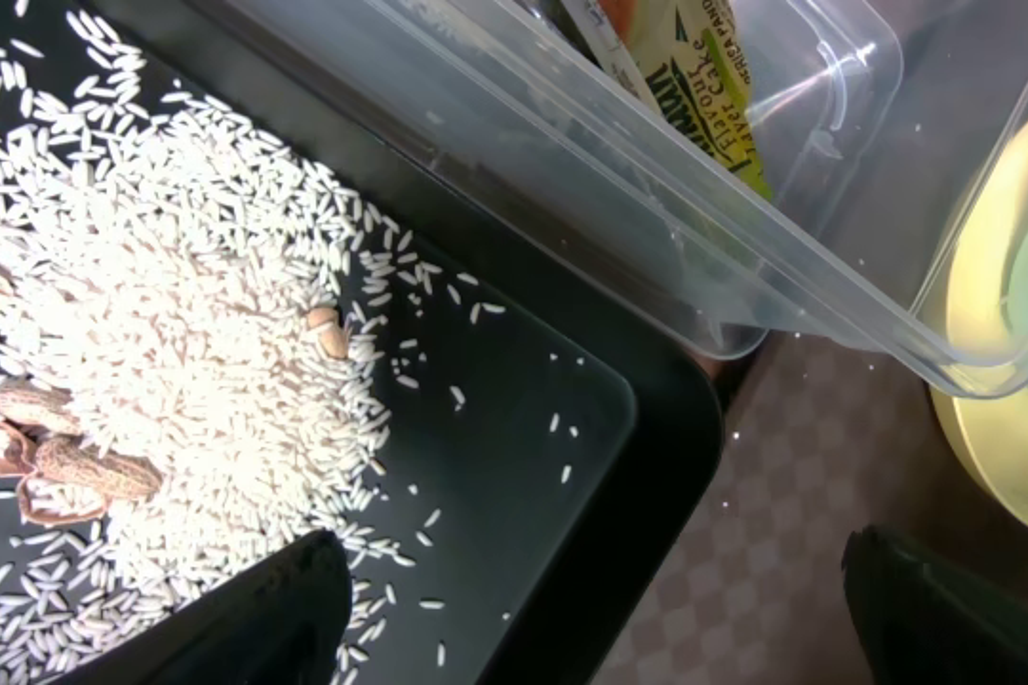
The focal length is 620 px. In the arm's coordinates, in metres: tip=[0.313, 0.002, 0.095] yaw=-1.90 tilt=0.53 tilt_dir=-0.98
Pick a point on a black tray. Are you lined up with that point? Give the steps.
Black tray: at (549, 429)
Going straight down, the gripper lands at: (477, 437)
Offset right in the image ≈ 0.023 m
Offset up in the image ≈ 0.001 m
Image right, in the arm's axes = (cos(yaw), sin(yaw)) = (cos(-1.90), sin(-1.90)) = (-0.323, -0.946)
Image up, in the arm's axes = (-sin(yaw), cos(yaw)) = (0.946, -0.323)
Move = offset right · image right + offset up · image up = 0.023 · (-0.323, -0.946) + 0.001 · (0.946, -0.323) = (-0.006, -0.022) m
New position = tip + move = (0.313, 0.002) + (-0.006, -0.022) = (0.307, -0.020) m
Length of the move = √((-0.006)² + (-0.022)²) = 0.023 m
Lined up (within 0.02 m)? 0.023 ≥ 0.02, so no
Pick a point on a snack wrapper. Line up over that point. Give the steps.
Snack wrapper: at (699, 86)
Going straight down, the gripper lands at: (477, 437)
Offset right in the image ≈ 0.061 m
Offset up in the image ≈ 0.107 m
Image right, in the arm's axes = (cos(yaw), sin(yaw)) = (cos(-1.90), sin(-1.90)) = (-0.323, -0.946)
Image up, in the arm's axes = (-sin(yaw), cos(yaw)) = (0.946, -0.323)
Move = offset right · image right + offset up · image up = 0.061 · (-0.323, -0.946) + 0.107 · (0.946, -0.323) = (0.082, -0.092) m
New position = tip + move = (0.313, 0.002) + (0.082, -0.092) = (0.395, -0.090) m
Length of the move = √(0.082² + (-0.092)²) = 0.123 m
Already lined up (within 0.02 m)? 0.123 ≥ 0.02, so no
